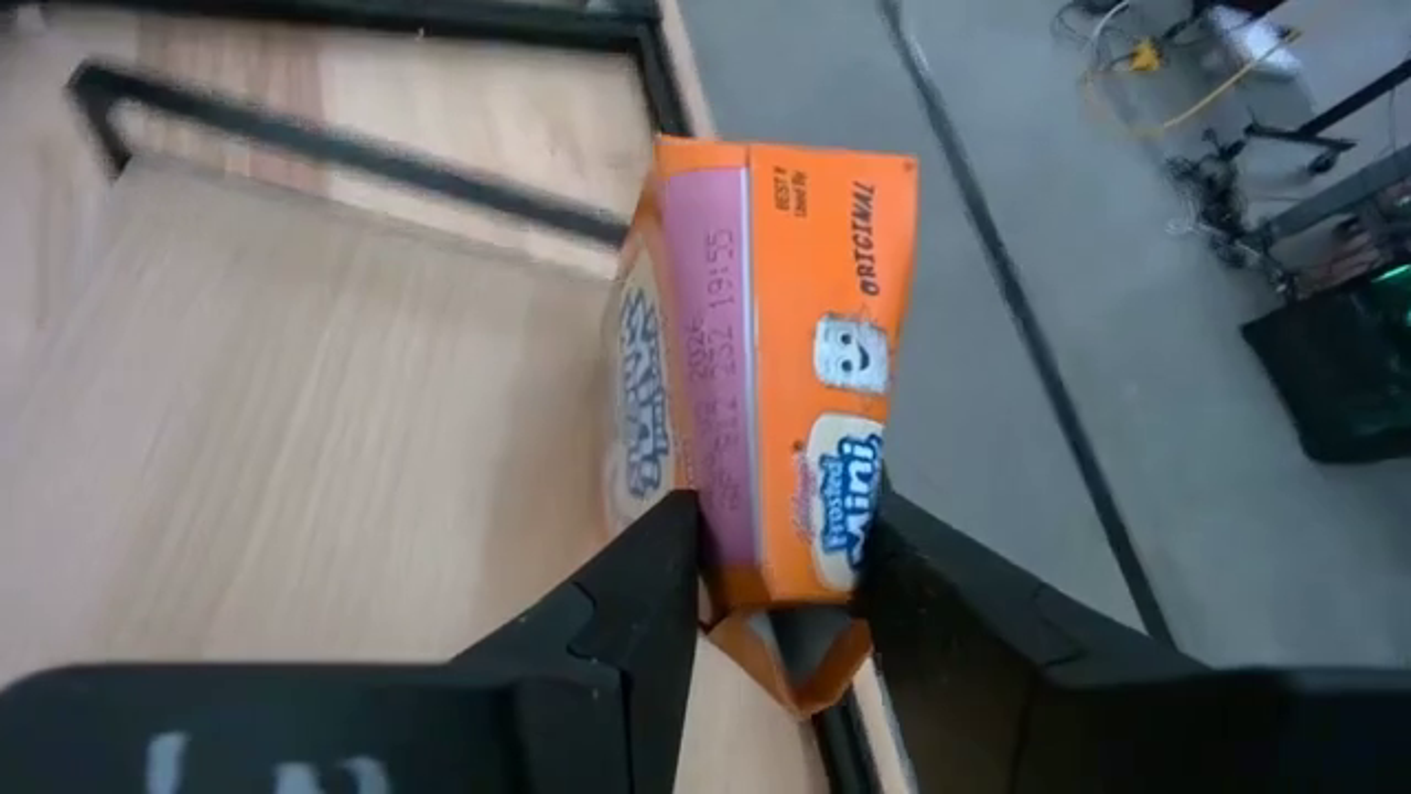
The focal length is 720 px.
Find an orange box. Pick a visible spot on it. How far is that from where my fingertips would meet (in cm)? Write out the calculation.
Where the fingertips would meet: pixel (782, 523), depth ≈ 10.9 cm
Orange box: pixel (752, 329), depth ≈ 9.8 cm
Forward = object depth − fingertip depth = 9.8 − 10.9 = -1.1 cm
Right of the fingertips ≈ -0.5 cm
Down from the fingertips ≈ -2.8 cm
Total distance = √(forward² + right² + down²) = √((-1.1)² + (-0.5)² + (-2.8)²) = 3.0 cm
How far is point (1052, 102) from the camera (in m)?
2.264
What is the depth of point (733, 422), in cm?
9.5
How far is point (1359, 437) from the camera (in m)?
1.985
